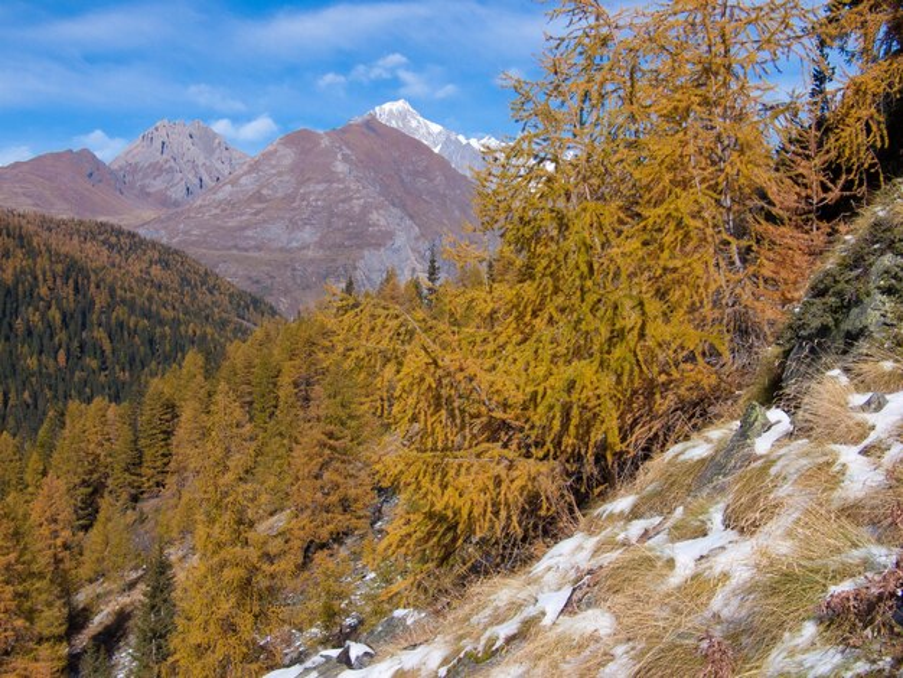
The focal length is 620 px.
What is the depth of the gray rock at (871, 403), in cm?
397.1
